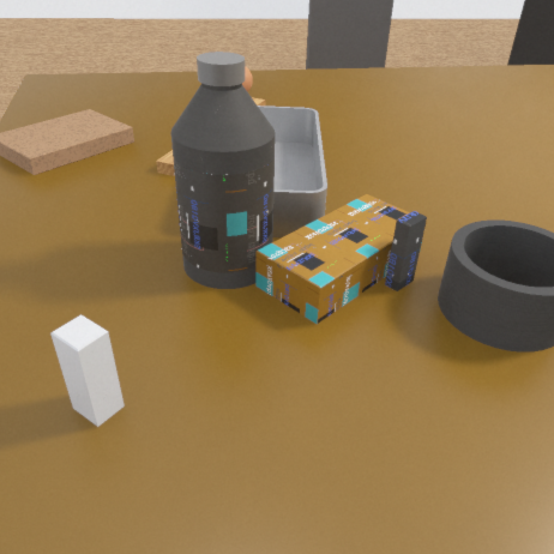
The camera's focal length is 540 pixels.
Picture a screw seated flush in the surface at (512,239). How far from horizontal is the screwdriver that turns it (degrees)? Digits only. 0
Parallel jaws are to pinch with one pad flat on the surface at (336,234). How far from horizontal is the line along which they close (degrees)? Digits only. 90
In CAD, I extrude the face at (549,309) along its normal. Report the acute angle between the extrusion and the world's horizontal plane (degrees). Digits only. 0
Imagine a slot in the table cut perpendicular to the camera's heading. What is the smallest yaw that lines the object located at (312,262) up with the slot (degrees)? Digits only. 45
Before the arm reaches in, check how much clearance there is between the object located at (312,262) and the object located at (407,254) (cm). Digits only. 0.6
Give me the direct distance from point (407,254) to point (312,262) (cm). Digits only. 7.0
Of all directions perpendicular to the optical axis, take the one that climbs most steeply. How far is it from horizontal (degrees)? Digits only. 54
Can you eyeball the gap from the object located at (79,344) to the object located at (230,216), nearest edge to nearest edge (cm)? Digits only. 11.5
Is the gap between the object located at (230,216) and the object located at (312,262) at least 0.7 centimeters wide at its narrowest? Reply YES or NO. NO
